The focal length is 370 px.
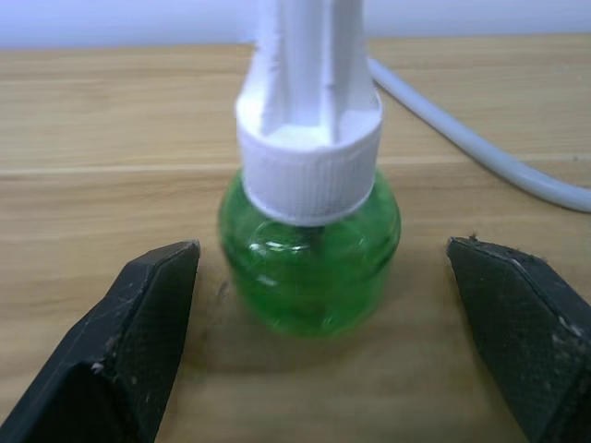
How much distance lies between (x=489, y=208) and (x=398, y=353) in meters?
0.061

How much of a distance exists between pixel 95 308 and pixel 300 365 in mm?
49

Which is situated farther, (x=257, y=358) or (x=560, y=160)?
(x=560, y=160)

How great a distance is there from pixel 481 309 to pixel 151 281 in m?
0.072

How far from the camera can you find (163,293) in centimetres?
7.5

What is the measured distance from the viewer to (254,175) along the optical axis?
62 mm

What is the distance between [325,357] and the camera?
9.0 cm

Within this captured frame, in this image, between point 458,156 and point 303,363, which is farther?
point 458,156

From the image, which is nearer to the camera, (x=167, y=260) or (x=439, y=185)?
(x=167, y=260)

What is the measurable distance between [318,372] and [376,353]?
1.5 centimetres

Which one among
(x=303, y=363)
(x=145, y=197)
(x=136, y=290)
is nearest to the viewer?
(x=136, y=290)

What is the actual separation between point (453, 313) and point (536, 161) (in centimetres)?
7.3

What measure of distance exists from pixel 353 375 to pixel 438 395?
0.020 meters

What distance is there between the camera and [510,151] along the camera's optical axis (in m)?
0.133

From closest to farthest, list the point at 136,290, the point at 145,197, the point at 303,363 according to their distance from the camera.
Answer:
the point at 136,290 → the point at 303,363 → the point at 145,197

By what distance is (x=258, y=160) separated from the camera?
60 mm

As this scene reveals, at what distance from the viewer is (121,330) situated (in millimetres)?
60

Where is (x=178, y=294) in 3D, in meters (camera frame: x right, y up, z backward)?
(-0.027, -0.017, -0.084)

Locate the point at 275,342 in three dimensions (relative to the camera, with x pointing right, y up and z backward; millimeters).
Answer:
(-5, -31, -93)

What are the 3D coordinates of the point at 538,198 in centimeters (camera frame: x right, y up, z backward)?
(8.2, 0.7, -12.0)

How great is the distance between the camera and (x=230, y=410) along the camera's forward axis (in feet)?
0.275

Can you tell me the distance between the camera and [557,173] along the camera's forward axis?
0.409 feet

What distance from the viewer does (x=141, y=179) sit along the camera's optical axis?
0.128 meters
